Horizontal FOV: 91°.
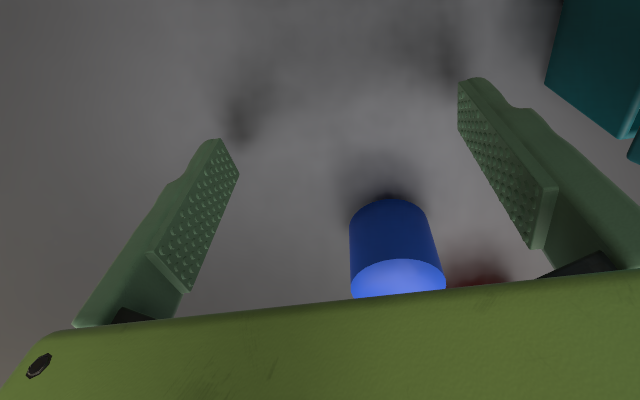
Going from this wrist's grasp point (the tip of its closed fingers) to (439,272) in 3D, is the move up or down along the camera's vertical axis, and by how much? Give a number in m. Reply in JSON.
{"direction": "down", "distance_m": 0.066}

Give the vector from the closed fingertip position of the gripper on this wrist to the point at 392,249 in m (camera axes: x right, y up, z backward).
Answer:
(0.029, -0.055, -0.015)

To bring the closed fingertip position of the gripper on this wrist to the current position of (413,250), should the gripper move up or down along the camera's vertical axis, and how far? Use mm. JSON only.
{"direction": "down", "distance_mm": 55}

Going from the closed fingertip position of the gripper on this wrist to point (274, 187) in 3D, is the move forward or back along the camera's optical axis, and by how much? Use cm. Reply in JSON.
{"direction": "forward", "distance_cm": 4.3}

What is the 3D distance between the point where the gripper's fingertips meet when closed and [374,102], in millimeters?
26

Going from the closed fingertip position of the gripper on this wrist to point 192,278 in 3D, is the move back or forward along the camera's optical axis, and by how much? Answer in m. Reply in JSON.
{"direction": "back", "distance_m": 0.034}

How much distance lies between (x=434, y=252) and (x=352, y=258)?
4.4cm

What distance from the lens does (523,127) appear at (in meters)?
0.090

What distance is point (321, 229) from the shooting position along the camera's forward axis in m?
0.207

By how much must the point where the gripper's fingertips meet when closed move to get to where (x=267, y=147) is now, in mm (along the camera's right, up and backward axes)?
(-35, -2, -25)

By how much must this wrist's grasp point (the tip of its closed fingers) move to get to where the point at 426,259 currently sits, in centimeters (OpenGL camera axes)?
(4.6, -5.9, -1.3)

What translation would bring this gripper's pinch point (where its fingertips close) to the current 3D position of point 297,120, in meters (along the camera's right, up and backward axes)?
(-0.018, 0.010, -0.014)

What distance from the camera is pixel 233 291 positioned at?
258 millimetres

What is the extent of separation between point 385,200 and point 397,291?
0.053m

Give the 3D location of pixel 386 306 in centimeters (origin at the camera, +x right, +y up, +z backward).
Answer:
(1.0, -1.6, -4.7)

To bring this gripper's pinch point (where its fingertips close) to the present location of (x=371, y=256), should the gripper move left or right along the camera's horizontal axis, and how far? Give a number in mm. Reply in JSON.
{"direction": "right", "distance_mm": 19}

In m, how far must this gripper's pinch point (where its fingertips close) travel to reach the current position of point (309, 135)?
0.023

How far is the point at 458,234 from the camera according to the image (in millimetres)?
203

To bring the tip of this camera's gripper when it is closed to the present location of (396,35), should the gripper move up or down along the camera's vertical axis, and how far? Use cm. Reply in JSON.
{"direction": "up", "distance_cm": 3.8}
